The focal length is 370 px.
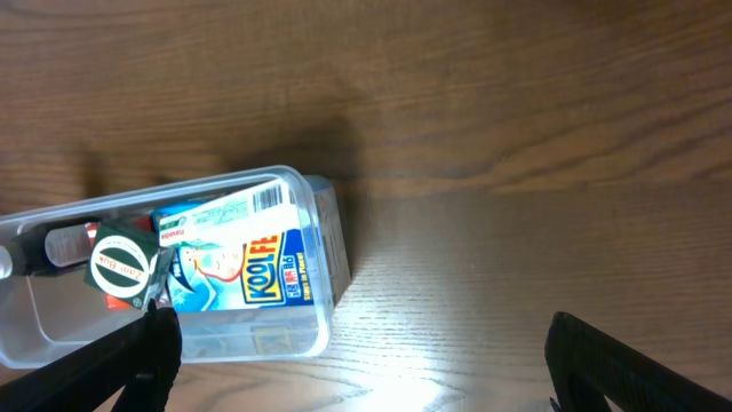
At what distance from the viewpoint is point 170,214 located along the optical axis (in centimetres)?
29.7

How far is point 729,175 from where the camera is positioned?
0.869 feet

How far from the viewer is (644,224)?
28.1 cm

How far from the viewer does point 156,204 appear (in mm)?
336

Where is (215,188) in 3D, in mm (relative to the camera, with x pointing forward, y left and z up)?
(268, 106, 12)

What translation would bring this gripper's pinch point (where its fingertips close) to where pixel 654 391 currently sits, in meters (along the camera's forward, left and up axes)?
(-0.033, -0.049, 0.003)

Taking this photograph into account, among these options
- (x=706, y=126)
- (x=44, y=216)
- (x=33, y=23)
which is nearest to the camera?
(x=706, y=126)

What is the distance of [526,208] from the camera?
300mm

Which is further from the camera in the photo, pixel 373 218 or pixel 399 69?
pixel 373 218

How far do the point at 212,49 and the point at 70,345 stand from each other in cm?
31.1

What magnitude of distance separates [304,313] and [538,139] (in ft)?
0.785

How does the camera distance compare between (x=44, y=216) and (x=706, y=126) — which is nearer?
(x=706, y=126)

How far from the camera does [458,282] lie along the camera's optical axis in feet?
1.051

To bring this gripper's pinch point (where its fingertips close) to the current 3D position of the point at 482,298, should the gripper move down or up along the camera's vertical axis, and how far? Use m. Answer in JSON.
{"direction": "down", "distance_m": 0.045}

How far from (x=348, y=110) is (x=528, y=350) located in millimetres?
257

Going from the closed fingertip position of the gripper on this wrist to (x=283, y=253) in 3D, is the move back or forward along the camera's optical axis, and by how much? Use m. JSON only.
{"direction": "forward", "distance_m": 0.222}

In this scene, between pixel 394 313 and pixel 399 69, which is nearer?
pixel 399 69

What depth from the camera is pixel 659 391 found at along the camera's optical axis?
0.061 m

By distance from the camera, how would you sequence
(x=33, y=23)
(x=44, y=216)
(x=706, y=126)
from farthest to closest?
(x=33, y=23) > (x=44, y=216) > (x=706, y=126)

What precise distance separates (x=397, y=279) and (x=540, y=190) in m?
0.141

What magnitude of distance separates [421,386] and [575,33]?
0.320 meters

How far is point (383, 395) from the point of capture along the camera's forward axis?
35.1 centimetres

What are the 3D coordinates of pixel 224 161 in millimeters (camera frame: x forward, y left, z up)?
(357, 133, 41)

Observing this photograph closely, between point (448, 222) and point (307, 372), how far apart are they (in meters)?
0.205

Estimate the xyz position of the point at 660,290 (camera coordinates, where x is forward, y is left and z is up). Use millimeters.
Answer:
(285, -231, -67)

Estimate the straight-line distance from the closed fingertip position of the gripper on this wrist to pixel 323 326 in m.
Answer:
0.176

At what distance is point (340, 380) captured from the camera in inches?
14.17
